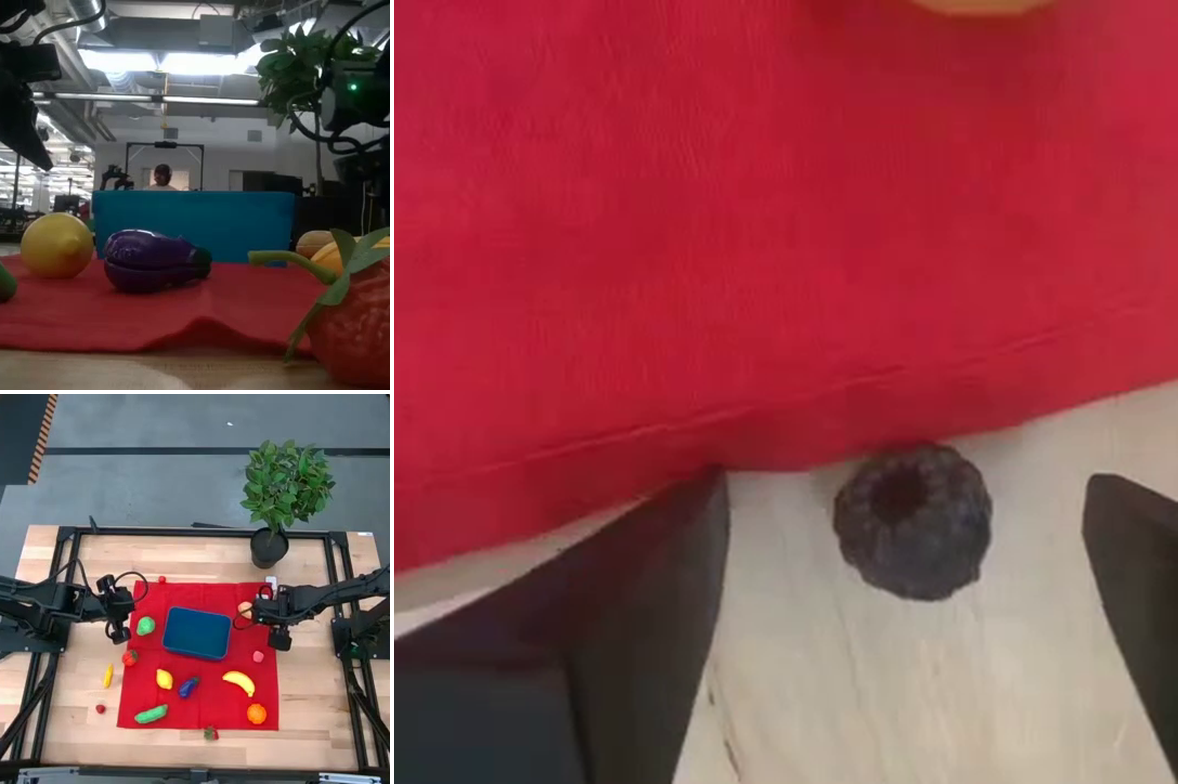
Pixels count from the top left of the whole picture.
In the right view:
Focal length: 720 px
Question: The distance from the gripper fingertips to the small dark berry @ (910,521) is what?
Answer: Approx. 9 millimeters.

